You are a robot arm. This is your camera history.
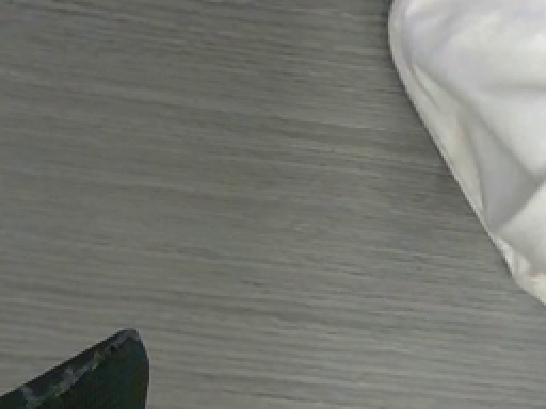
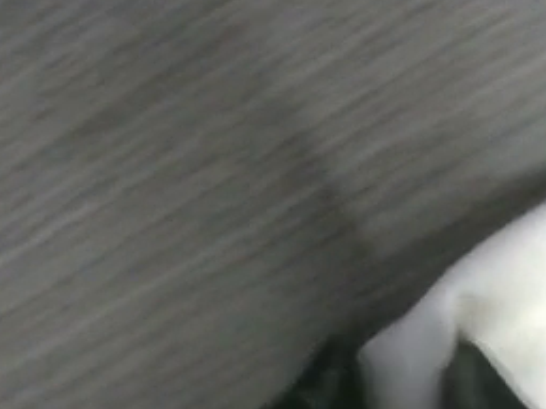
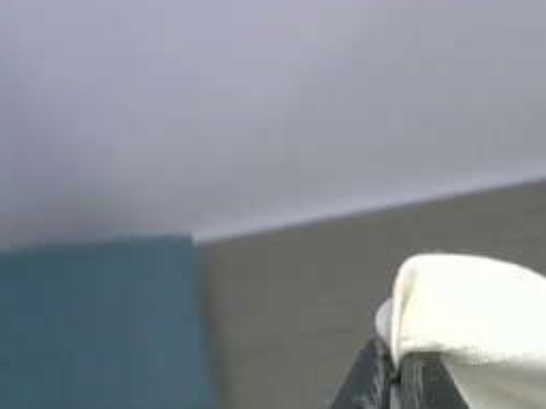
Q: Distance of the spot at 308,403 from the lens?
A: ~75.6 centimeters
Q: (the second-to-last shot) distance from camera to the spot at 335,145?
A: ~14.0 centimeters
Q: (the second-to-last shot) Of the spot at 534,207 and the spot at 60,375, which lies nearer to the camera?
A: The spot at 534,207
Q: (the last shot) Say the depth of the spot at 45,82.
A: ~80.0 centimeters
